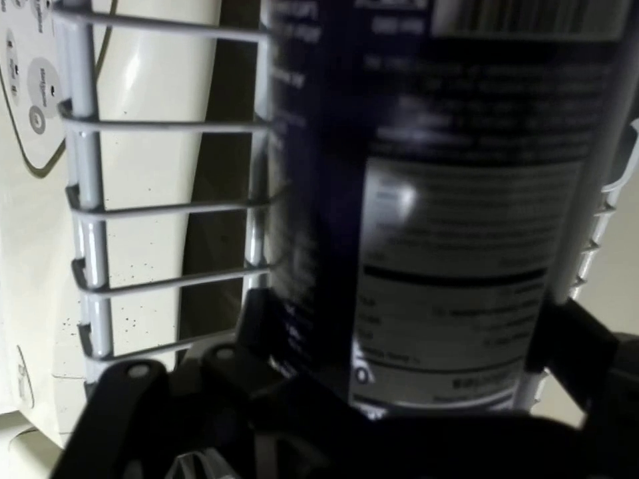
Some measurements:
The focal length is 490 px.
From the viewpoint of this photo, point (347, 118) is 10.5 centimeters away.
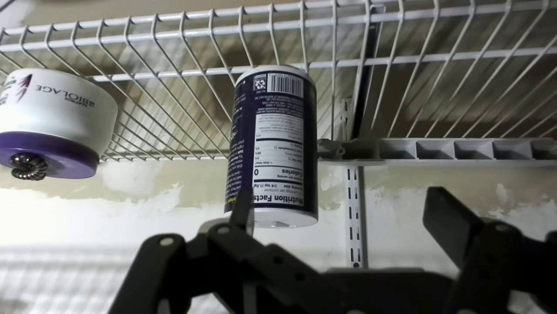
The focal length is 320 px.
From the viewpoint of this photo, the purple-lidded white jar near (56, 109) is 29.8 centimeters away.
